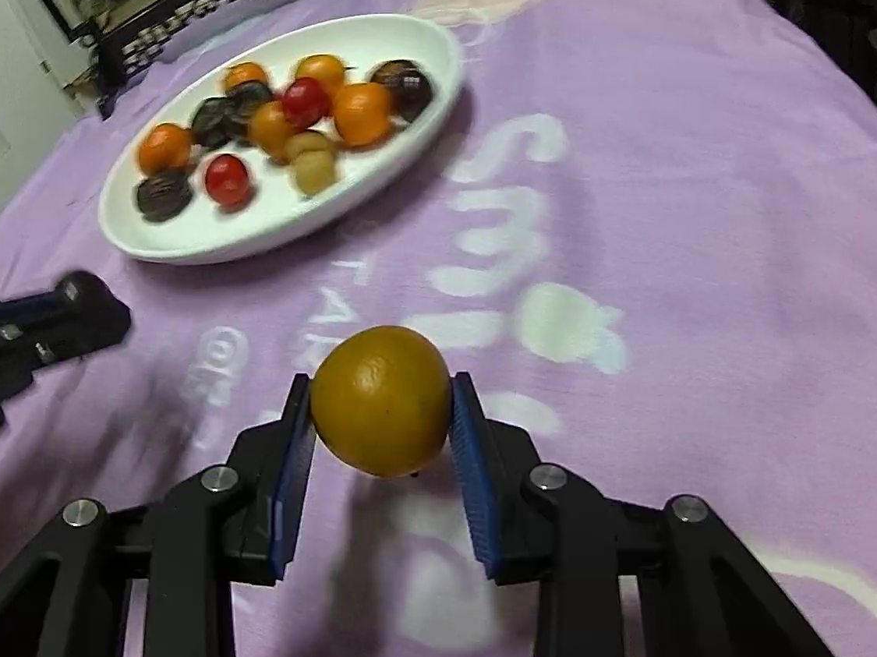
**Counting pixel columns from the left edge, does the orange-yellow fruit at (381, 396) sit in a higher-numbered column than the dark fruit at (164, 195)?**
yes

**When painting this scene from back to front, would the dark fruit at (164, 195) be painted after the orange-yellow fruit at (381, 396)?**
no

**Sweeping across the picture rightward, which of the orange-yellow fruit at (381, 396) or the dark fruit at (164, 195) gets touched last?**
the orange-yellow fruit

**Pulled directly away from the camera, would the dark fruit at (164, 195) lead the way ahead of the orange-yellow fruit at (381, 396)?**
yes

